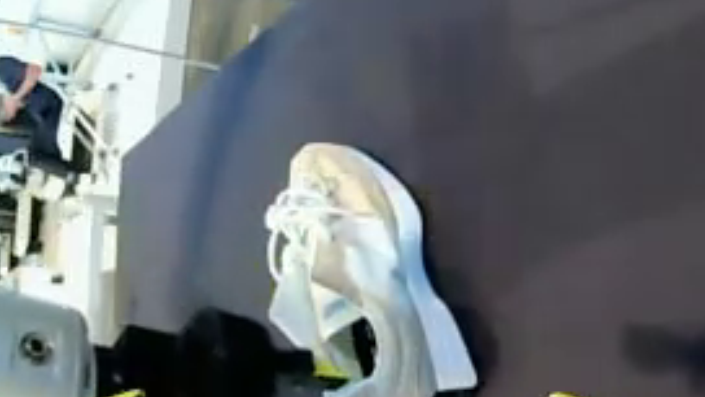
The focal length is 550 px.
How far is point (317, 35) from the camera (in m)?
0.653
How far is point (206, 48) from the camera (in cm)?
290.2
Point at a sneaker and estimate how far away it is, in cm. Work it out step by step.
Location: (343, 250)
Edge pixels: (271, 312), (421, 260)
Span in pixels = sqrt((421 - 271)^2 + (312 - 260)^2) = 159 px
True span ≈ 12.9 cm
Distance from the camera = focal length * true span / span in pixels = 550 * 12.9 / 159 = 44.6 cm
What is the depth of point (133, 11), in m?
3.715
